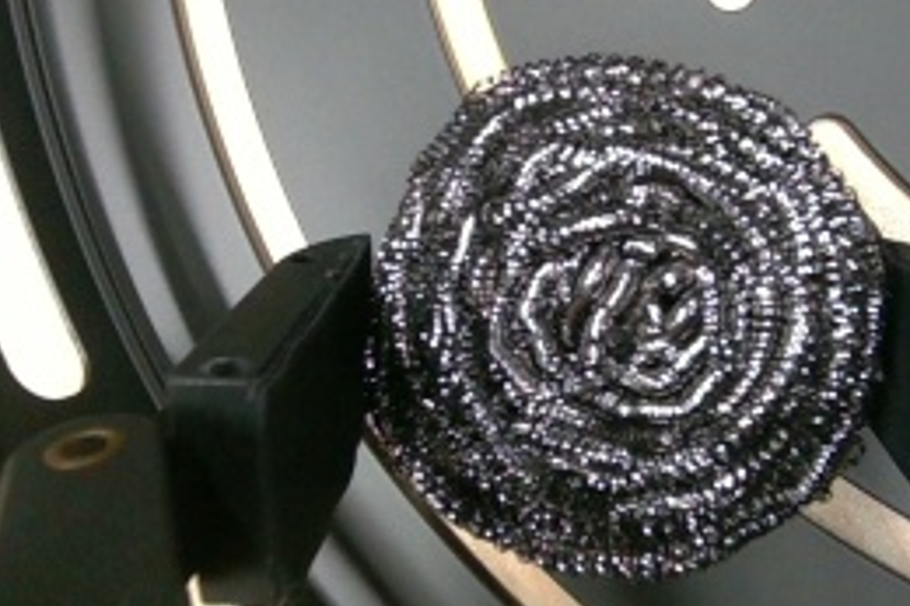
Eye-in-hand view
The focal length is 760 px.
Question: Jaw opening for the round steel wool scourer @ <621, 376> (cm)? No need to be exact. Leave out the unit.
Answer: 6

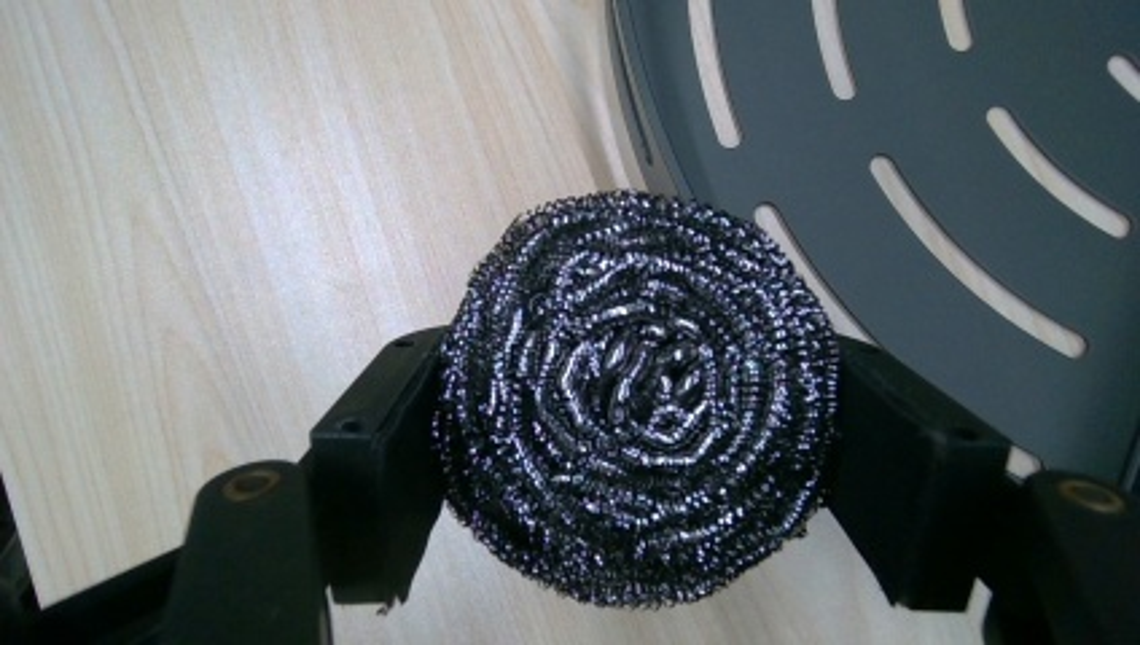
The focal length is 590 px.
Question: Jaw opening for the coiled scourer @ <635, 431> (cm)? No need to be exact. Leave out the unit.
Answer: 6

